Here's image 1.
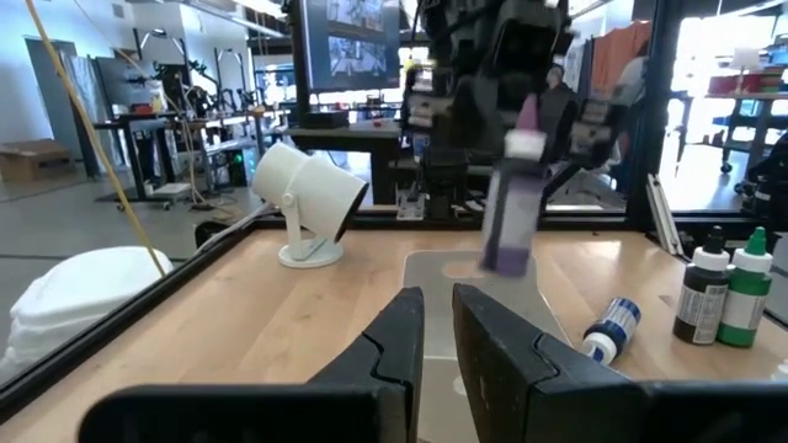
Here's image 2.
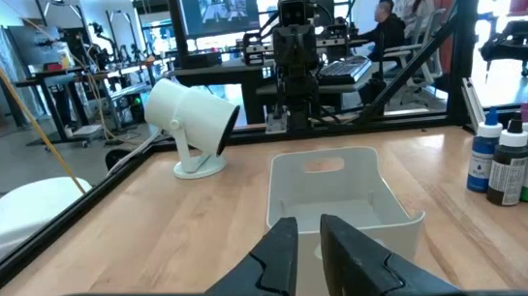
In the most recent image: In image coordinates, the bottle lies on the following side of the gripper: right.
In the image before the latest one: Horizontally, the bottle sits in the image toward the right.
